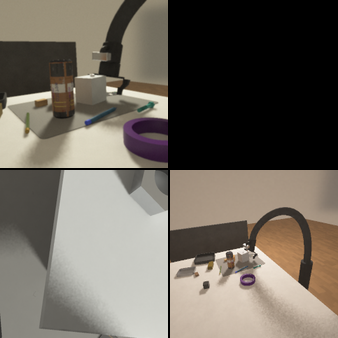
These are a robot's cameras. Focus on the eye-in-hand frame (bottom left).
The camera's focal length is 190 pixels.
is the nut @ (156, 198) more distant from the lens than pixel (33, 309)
No.
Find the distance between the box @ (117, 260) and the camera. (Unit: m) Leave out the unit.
0.047
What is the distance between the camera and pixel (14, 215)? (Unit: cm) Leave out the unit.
11.8
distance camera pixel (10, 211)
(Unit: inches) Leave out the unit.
4.6
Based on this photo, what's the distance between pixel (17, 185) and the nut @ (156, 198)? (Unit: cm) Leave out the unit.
10.2
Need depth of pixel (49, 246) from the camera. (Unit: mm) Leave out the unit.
122
